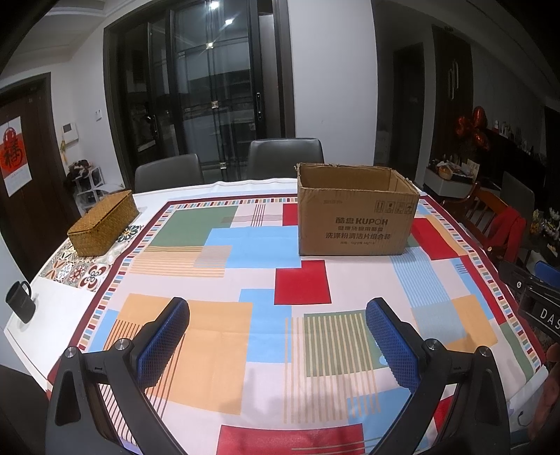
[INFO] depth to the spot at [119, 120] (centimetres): 130.3
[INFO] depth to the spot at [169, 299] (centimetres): 35.8
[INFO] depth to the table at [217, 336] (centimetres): 29.8
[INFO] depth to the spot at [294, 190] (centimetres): 72.1
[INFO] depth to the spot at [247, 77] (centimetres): 121.8
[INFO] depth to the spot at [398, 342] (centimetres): 6.8
